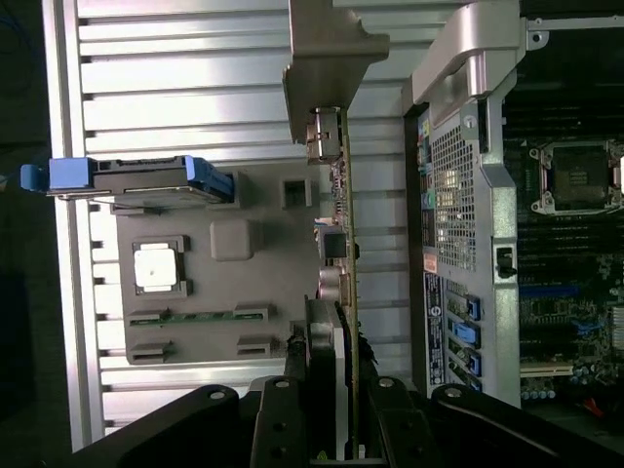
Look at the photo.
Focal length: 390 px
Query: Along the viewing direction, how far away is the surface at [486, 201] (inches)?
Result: 10.0in
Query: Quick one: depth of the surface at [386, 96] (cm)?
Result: 41.0cm
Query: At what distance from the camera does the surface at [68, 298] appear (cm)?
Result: 41.7cm
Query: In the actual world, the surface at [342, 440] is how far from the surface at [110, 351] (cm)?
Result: 39.0cm
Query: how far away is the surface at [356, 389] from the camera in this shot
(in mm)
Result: 117mm
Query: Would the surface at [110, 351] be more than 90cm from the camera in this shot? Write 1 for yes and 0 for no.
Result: 0
